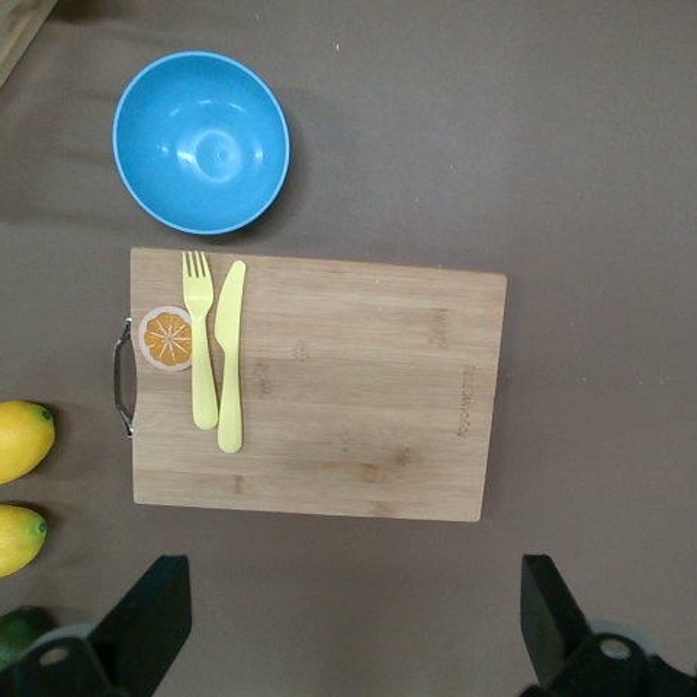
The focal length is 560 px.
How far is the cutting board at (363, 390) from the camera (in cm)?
50.5
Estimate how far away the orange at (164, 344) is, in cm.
49.7
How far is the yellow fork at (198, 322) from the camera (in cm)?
49.7
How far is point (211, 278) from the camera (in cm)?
48.4
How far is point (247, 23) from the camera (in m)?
0.465
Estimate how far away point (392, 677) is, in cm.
58.5
